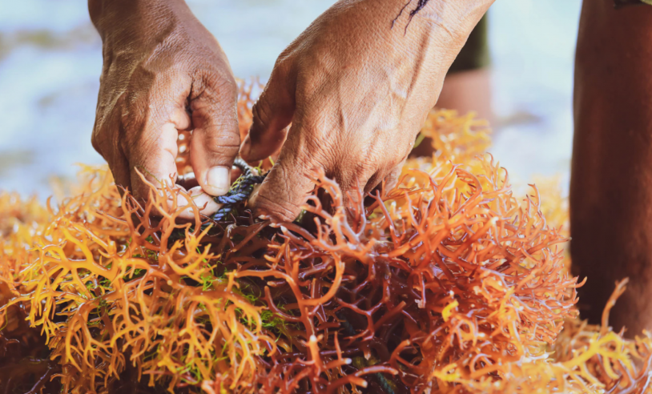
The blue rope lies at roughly 31.0 cm from the camera.
